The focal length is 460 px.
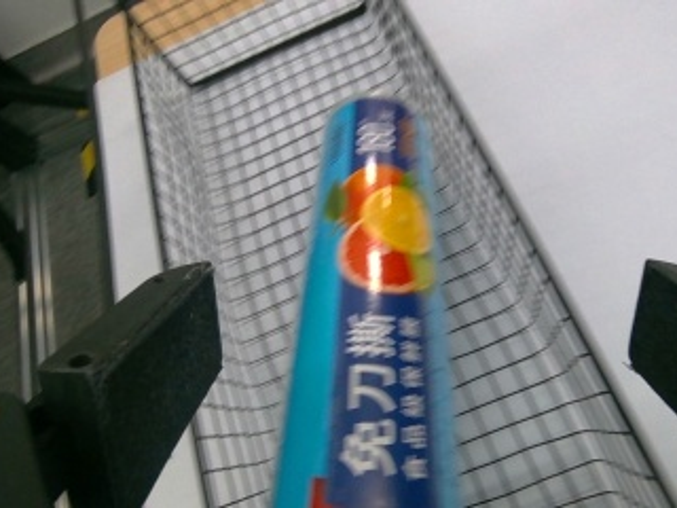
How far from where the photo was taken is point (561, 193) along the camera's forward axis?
0.24 metres

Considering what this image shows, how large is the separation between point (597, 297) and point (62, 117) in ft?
4.92

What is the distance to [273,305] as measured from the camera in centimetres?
26.9

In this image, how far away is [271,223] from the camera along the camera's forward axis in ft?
0.95

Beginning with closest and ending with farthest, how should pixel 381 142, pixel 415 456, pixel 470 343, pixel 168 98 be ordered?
pixel 415 456
pixel 381 142
pixel 470 343
pixel 168 98

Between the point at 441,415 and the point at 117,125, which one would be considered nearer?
the point at 441,415

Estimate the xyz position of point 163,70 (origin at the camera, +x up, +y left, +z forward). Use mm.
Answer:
(132, 124, 339)

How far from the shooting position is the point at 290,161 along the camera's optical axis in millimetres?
303

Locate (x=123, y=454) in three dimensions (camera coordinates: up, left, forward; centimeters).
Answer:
(-2.8, 3.0, 6.6)

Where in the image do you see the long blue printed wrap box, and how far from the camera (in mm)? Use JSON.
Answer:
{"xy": [377, 318], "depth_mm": 146}

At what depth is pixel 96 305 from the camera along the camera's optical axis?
3.588 feet

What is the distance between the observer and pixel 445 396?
14.4 centimetres

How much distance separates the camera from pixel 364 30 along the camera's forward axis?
326 mm

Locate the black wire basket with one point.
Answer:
[242,136]

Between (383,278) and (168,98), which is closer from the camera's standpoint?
(383,278)

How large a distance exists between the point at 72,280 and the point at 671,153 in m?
1.22

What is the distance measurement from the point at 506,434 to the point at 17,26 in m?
1.74

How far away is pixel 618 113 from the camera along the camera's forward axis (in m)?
0.25

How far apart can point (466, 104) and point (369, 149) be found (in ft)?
0.41
